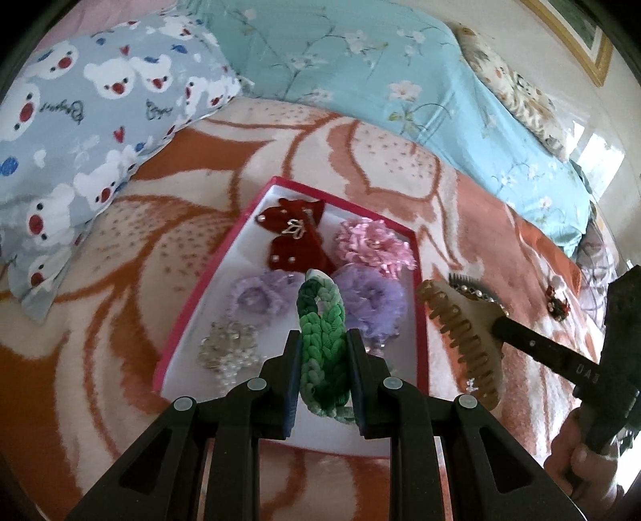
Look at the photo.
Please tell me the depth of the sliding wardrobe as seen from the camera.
No sliding wardrobe in view, so I can't say.
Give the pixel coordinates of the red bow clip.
295,237
